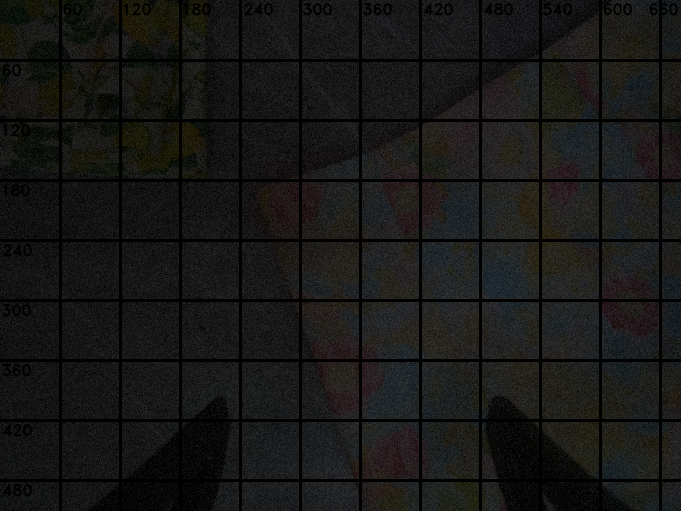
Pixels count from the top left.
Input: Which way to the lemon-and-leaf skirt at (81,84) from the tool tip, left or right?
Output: left
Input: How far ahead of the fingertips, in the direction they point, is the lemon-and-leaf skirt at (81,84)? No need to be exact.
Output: 0.12 meters
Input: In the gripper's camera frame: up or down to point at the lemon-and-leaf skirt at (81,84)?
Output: up
